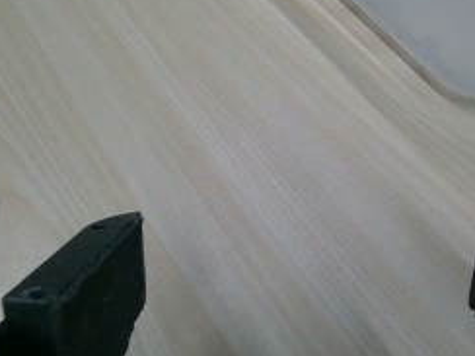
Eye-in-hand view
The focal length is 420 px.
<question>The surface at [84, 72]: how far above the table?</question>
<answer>0.0 cm</answer>
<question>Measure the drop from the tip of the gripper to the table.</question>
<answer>3.0 cm</answer>
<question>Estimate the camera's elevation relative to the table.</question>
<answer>13.0 cm</answer>
